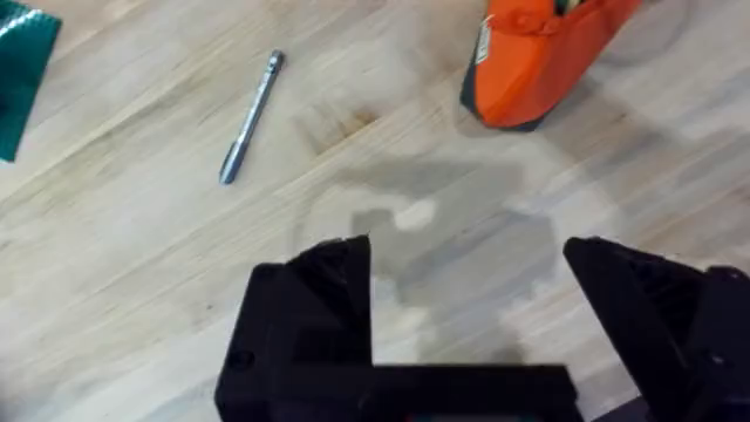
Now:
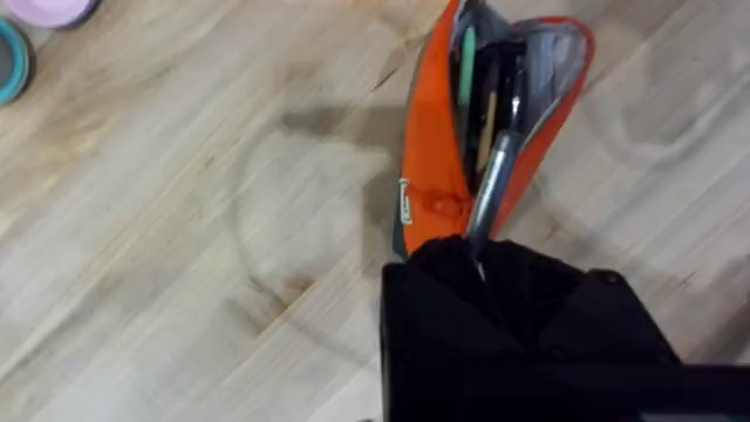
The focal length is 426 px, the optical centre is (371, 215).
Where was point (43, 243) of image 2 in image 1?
[152, 31]
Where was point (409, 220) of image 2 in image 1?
[484, 56]
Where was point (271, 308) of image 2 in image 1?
[335, 133]
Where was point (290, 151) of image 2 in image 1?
out of view
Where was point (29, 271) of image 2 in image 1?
[134, 54]
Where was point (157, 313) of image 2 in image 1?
[232, 115]
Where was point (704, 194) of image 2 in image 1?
out of view
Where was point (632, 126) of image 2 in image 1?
[724, 28]
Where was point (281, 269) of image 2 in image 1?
[351, 98]
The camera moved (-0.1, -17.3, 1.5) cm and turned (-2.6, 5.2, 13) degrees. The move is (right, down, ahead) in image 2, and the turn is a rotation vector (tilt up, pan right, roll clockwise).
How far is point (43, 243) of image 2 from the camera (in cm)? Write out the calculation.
In image 1: (152, 31)
Lens distortion: small
Without the rotation = (152, 31) rotated by (2.6, -5.2, -13) degrees = (54, 59)
Parallax in y = 59 − 243 = -184 px
Pixels from centre = 59 − 215 = -156 px
Depth = (focal length × move down − pixels from centre × move ahead) / parallax = (426 × (-17.3) − (-156) × 1.5) / (-184) = (-7369.8 − (-234)) / (-184) = -7135.8 / (-184) = 38.8 cm
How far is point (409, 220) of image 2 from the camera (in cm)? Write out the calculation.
In image 1: (484, 56)
Lens distortion: small
Without the rotation = (484, 56) rotated by (2.6, -5.2, -13) degrees = (405, 19)
Parallax in y = 19 − 220 = -201 px
Pixels from centre = 19 − 215 = -196 px
Depth = (focal length × move down − pixels from centre × move ahead) / parallax = (426 × (-17.3) − (-196) × 1.5) / (-201) = (-7369.8 − (-294)) / (-201) = -7075.8 / (-201) = 35.2 cm
